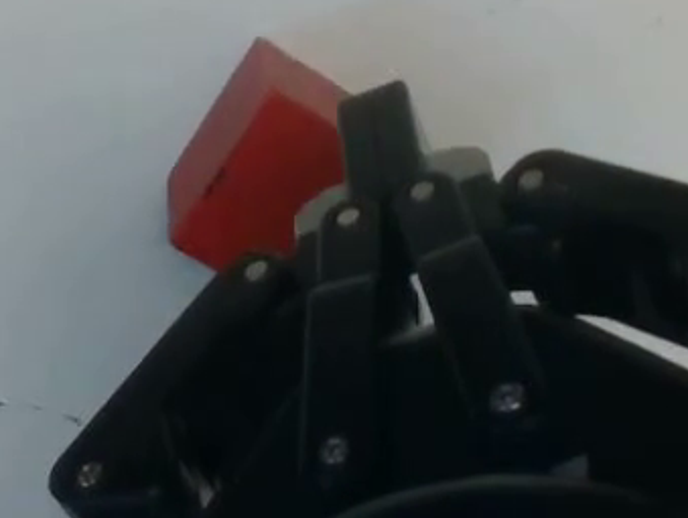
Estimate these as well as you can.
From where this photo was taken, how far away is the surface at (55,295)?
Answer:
about 0.365 meters
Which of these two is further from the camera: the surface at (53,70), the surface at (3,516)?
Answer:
the surface at (3,516)
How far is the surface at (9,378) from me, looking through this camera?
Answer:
about 0.376 meters
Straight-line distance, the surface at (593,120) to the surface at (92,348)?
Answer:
about 0.163 meters
